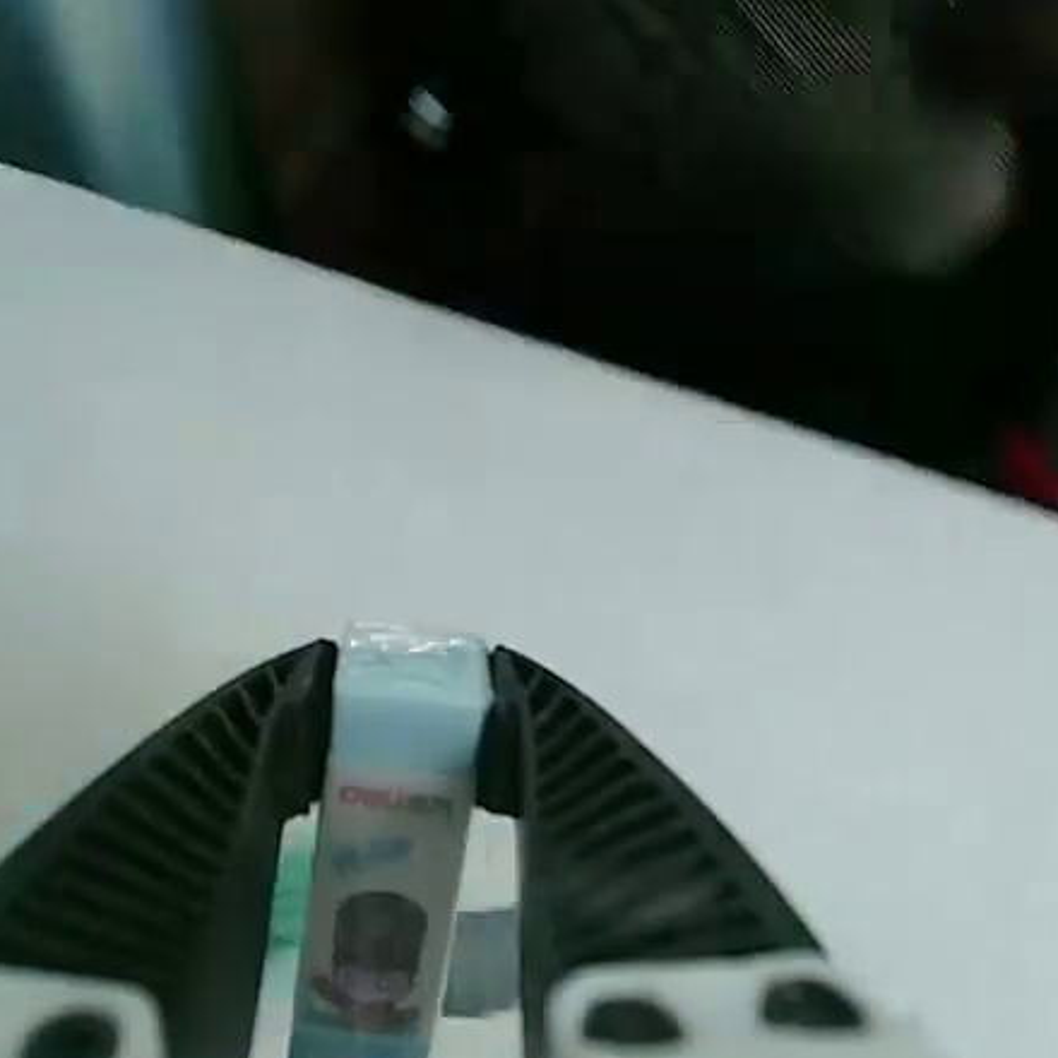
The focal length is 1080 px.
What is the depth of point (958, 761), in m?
0.396
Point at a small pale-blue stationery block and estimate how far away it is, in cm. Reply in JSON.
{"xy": [402, 845], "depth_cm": 13.1}
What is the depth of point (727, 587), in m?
0.428
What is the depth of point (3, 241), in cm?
49.7
